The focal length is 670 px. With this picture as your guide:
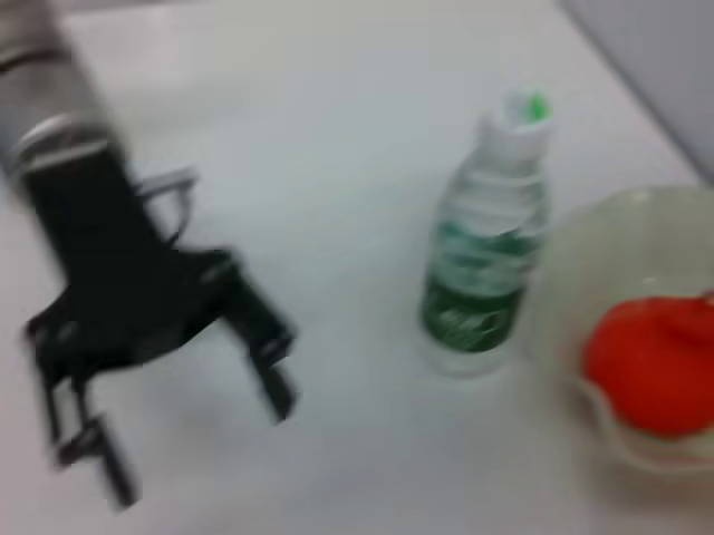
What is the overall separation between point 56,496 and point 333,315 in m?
0.190

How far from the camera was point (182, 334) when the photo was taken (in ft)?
0.898

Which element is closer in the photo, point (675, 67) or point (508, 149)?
point (508, 149)

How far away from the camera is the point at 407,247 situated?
49.2cm

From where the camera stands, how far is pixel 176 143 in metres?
0.561

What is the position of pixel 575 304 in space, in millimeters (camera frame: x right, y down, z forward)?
(129, 22, 414)

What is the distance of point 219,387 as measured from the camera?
16.31 inches

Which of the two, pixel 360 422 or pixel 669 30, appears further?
pixel 669 30

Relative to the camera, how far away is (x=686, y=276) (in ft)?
1.516

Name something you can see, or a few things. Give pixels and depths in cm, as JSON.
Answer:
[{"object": "bottle", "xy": [484, 280], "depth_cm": 35.3}]

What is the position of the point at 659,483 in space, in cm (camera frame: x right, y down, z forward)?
(16.4, 11.9, 38.0)

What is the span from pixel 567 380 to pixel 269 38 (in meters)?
0.441

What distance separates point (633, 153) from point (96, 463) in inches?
18.22

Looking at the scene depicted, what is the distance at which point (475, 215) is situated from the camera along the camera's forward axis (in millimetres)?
336

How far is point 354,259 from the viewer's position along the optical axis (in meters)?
0.483

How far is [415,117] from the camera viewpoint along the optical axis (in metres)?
0.591

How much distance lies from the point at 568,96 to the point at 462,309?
1.075ft

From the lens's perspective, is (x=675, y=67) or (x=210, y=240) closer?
(x=210, y=240)
